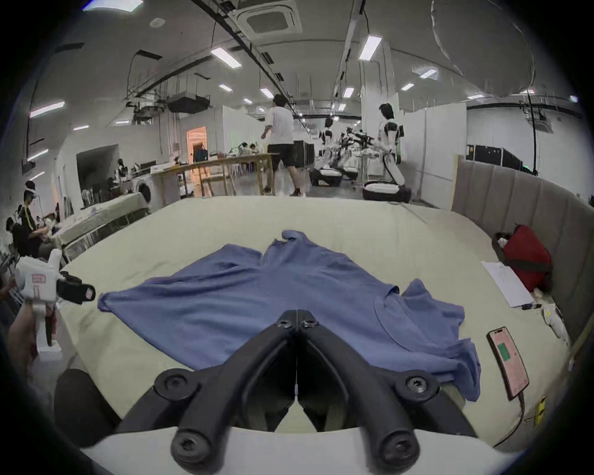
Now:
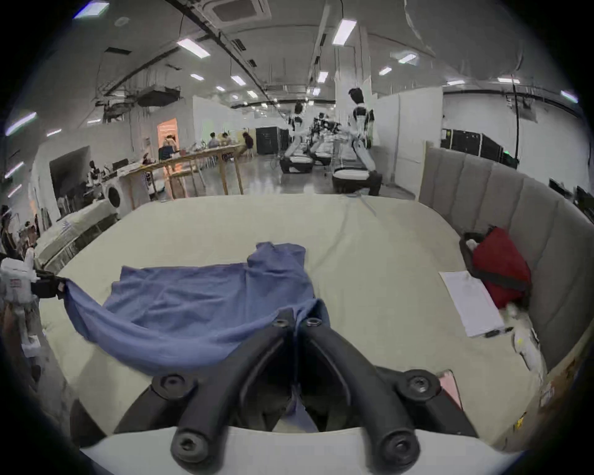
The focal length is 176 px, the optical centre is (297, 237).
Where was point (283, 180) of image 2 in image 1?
[312, 192]
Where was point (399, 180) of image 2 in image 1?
[425, 195]
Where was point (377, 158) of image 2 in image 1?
[406, 173]
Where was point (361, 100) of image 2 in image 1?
[391, 116]
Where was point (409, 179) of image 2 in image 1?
[434, 195]
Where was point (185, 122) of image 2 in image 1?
[214, 131]
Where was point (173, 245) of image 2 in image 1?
[234, 231]
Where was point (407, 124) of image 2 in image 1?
[433, 140]
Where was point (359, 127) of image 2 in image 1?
[390, 142]
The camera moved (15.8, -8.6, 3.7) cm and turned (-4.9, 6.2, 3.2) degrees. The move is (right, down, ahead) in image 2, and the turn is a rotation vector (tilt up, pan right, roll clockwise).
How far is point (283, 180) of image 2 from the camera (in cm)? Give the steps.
In image 1: (312, 192)
Lens distortion: small
Corrected for the turn = (312, 192) rotated by (4.9, -6.2, -3.2) degrees = (290, 175)
Disparity in x = 290 - 283 = 7 px, too small to triangulate
Depth ≈ 324.9 cm
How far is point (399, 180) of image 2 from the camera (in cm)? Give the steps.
In image 1: (425, 195)
Lens distortion: too large to triangulate
Depth ≈ 263.6 cm
